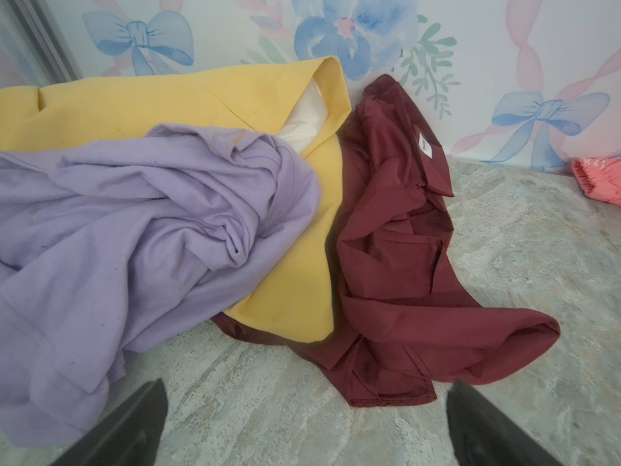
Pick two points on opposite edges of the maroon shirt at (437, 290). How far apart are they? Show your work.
Real span ≈ 21.0 cm
Endpoints: (334, 222), (537, 356)
Span in the image = √((537 - 334)² + (356 - 222)²) = 243 px
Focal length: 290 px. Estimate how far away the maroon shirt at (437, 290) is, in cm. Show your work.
Distance from the camera = focal length × real span / span in the image = 290 × 21.0 / 243 = 25.1 cm
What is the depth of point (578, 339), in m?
0.30
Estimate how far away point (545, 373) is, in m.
0.28
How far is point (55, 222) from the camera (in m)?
0.23
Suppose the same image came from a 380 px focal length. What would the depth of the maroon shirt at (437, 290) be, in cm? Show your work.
Distance from the camera = focal length × real span / span in the image = 380 × 21.0 / 243 = 32.8 cm
